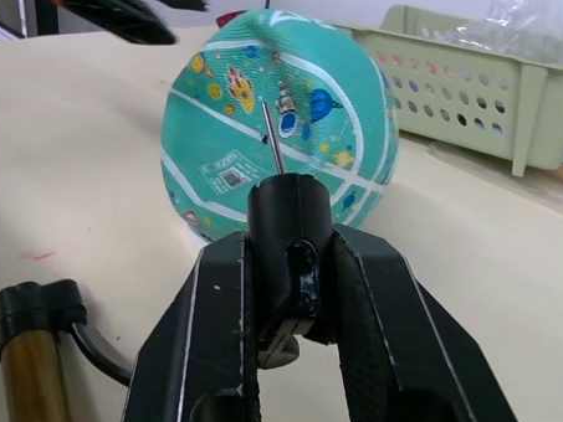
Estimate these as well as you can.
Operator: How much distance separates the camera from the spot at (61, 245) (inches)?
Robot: I'd say 13.2 in.
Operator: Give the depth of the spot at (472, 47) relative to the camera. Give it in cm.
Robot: 49.4 cm.
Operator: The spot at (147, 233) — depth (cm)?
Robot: Somewhere near 36.1 cm.
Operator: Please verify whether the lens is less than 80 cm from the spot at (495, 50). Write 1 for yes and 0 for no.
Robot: 1
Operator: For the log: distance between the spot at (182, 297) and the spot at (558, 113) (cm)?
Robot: The distance is about 50.8 cm.
